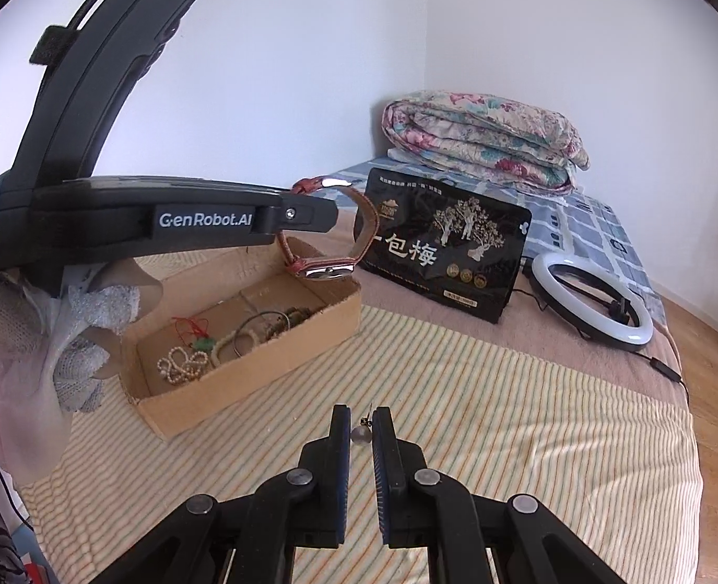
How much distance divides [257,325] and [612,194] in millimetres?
1614

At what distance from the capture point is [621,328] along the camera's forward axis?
1.123 feet

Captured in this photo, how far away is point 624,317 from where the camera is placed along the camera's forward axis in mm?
387

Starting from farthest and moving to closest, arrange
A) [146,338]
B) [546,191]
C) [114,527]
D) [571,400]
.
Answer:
[546,191], [146,338], [571,400], [114,527]

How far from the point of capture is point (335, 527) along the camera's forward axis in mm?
56

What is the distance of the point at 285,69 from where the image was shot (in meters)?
0.679

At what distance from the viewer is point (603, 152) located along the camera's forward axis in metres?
1.061

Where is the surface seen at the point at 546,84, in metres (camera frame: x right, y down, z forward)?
(0.841, -0.975, 1.053)

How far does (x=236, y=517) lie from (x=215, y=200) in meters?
0.085

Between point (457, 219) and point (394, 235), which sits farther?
point (394, 235)

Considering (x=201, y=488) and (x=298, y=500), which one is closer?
(x=298, y=500)

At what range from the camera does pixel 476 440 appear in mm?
257

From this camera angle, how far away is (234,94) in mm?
592

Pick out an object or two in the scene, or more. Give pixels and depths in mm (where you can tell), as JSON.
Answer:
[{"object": "striped sheet", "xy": [509, 411], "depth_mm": 278}, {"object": "small earring", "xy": [361, 433]}, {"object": "box", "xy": [247, 363], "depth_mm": 262}]

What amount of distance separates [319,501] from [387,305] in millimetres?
357

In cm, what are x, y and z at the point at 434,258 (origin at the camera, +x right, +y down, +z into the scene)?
(10.0, -4.6, 41.8)

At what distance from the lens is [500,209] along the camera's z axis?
0.354 m

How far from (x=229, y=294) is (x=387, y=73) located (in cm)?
113.8
